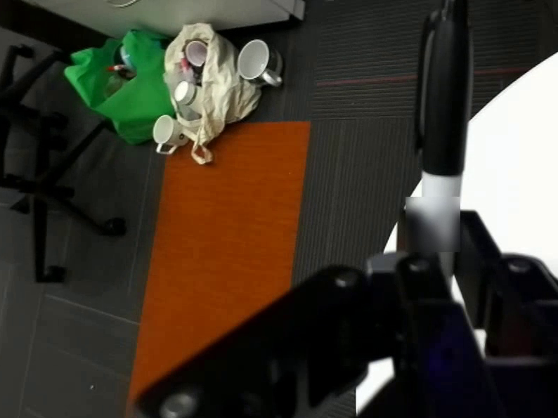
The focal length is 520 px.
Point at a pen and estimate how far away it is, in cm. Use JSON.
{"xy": [447, 47], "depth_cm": 15.2}
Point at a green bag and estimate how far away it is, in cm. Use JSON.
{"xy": [138, 103], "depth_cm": 156.4}
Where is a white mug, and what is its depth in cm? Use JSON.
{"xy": [169, 135], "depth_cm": 157.3}
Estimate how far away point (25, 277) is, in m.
1.987
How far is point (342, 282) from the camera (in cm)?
11.8
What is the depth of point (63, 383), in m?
1.777
